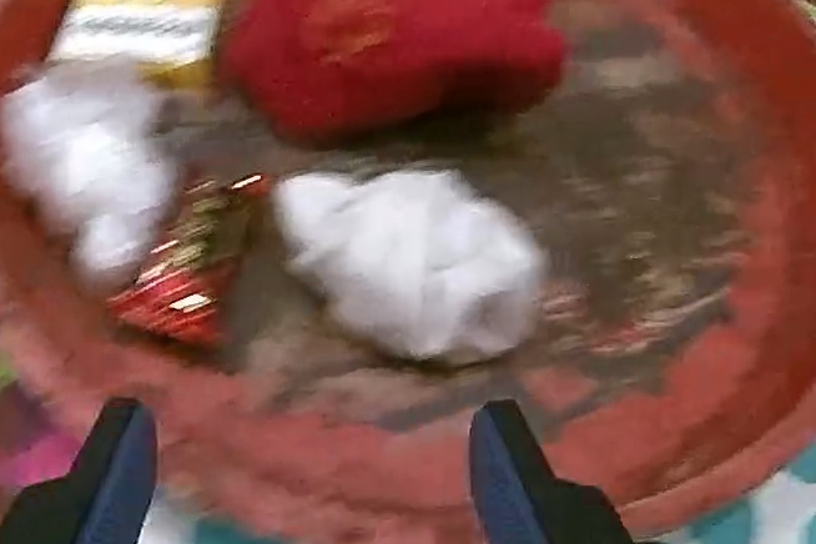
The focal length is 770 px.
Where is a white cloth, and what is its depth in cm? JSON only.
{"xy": [417, 262], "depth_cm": 19.1}
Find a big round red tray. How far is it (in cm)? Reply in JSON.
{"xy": [700, 189], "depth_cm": 25.0}
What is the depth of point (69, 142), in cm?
20.7
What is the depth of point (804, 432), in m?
0.15
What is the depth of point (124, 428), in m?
0.10
